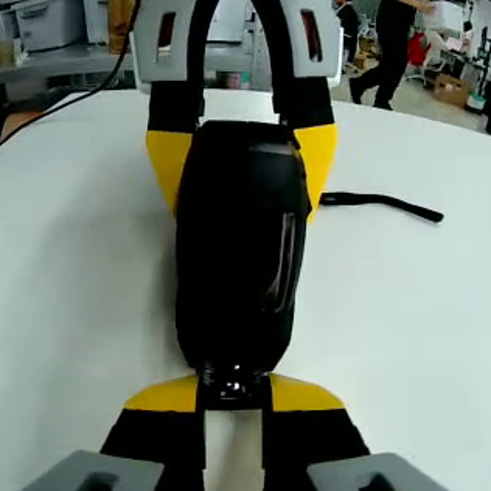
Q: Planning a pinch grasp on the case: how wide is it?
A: 40 mm.
